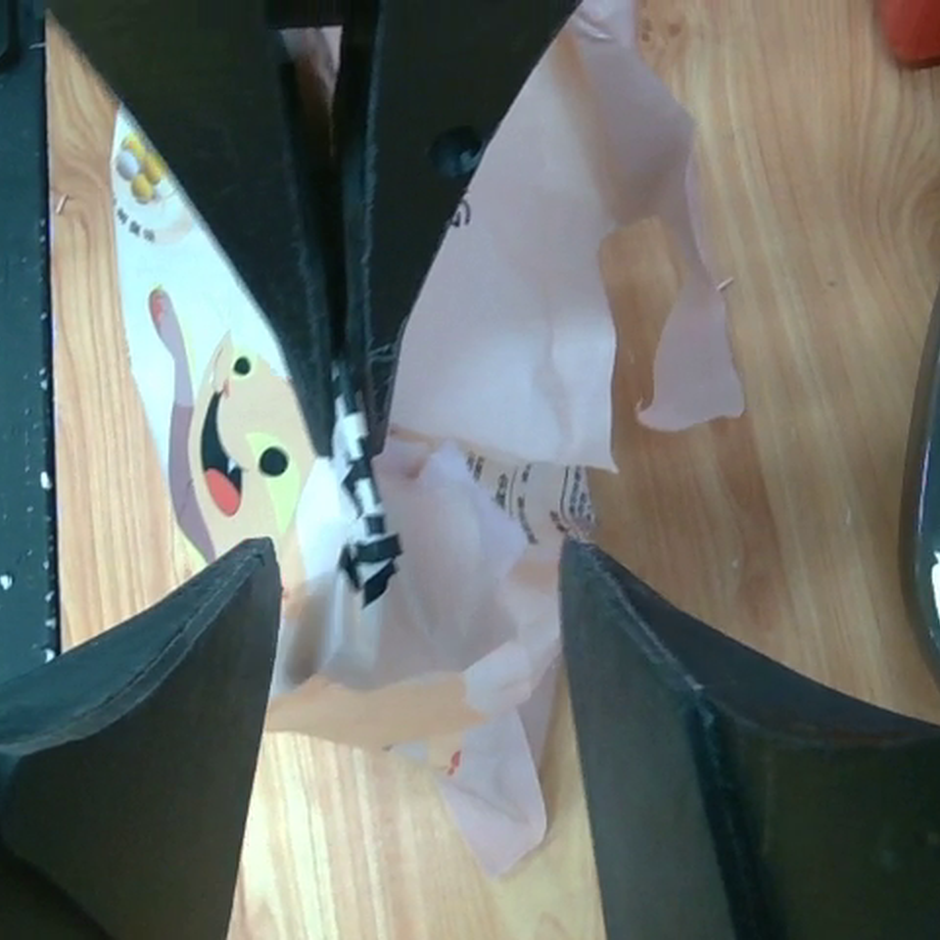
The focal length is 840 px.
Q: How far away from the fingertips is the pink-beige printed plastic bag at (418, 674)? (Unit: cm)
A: 2.2 centimetres
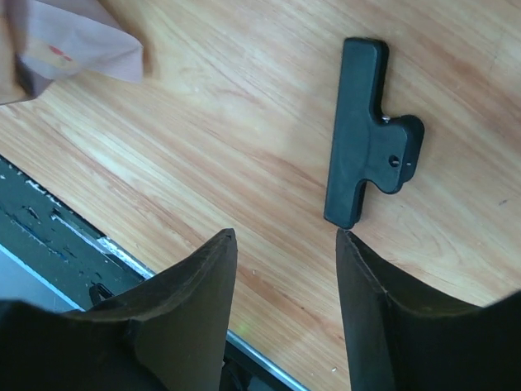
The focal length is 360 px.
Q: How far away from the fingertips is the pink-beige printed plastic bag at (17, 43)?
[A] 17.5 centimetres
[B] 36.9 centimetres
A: A
